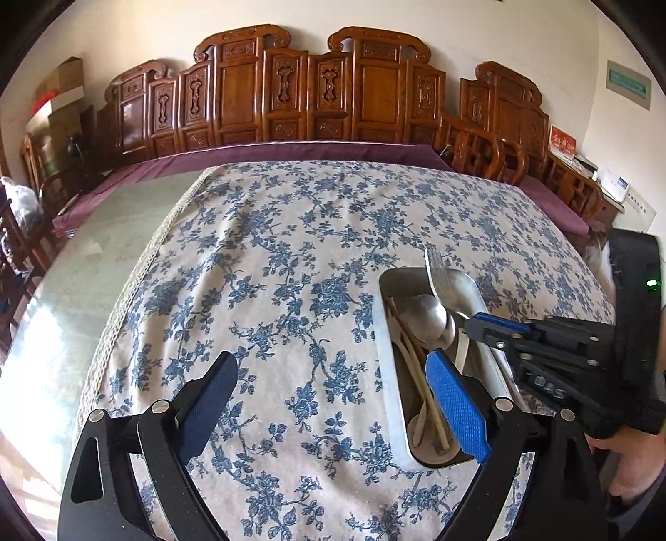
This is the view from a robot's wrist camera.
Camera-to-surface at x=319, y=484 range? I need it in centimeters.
~17.1 cm

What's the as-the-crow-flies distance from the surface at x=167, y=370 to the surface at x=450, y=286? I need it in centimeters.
~33.9 cm

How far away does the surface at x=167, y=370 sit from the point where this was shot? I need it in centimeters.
~23.1 cm

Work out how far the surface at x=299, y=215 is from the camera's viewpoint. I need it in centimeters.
~43.4 cm

